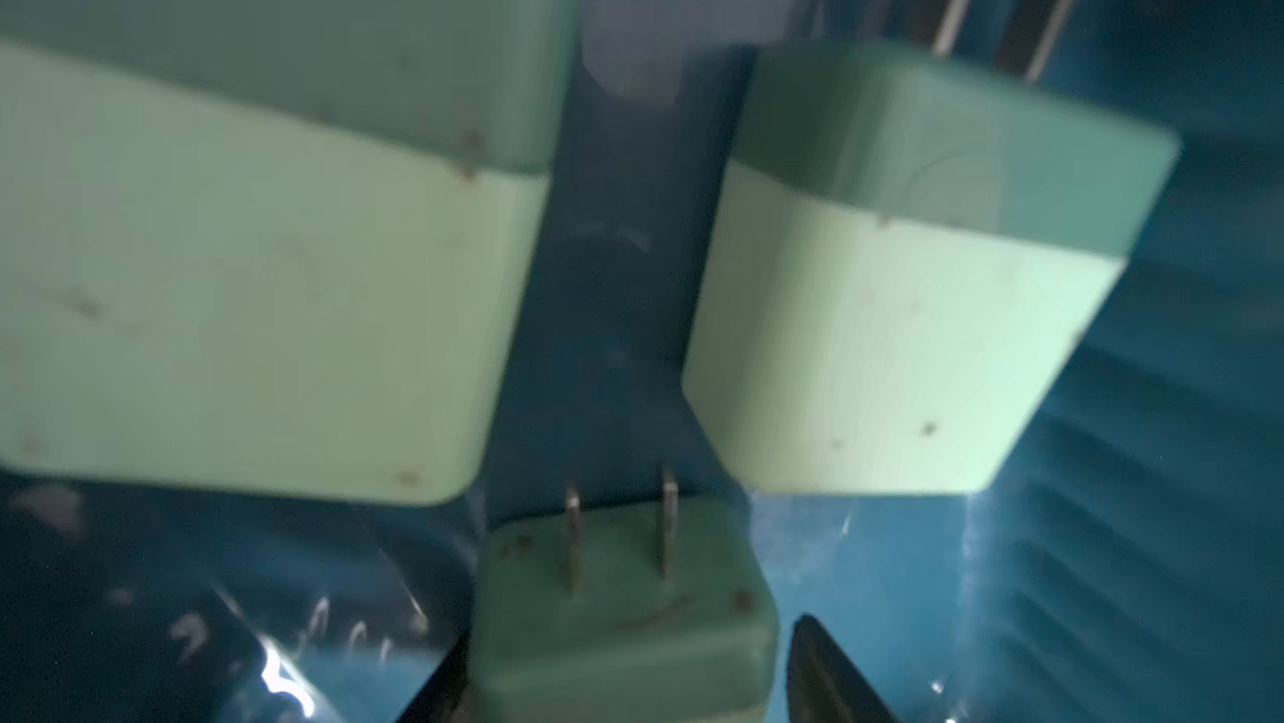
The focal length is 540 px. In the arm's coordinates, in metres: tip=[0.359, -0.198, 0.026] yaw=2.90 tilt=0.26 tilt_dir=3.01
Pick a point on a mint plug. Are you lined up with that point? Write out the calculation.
Mint plug: pixel (620, 670)
Going straight down, the gripper lands at: (644, 639)
Gap right in the image ≈ -0.008 m
Gap up in the image ≈ 0.020 m (measured in the arm's xy plane; from this camera angle, the point appears below the landing spot)
Image right, in the arm's axes = (cos(yaw), sin(yaw)) = (cos(2.90), sin(2.90)) = (-0.971, 0.239)
Image up, in the arm's axes = (-sin(yaw), cos(yaw)) = (-0.239, -0.971)
Move = gap right × image right + gap up × image up = -0.008 × (-0.971, 0.239) + 0.020 × (-0.239, -0.971) = (0.003, -0.021) m
Goal = tip + move = (0.359, -0.198) + (0.003, -0.021) = (0.362, -0.219) m
Distance to move = √(0.003² + (-0.021)²) = 0.021 m
Lined up (within 0.02 m)? 0.021 ≥ 0.02, so no
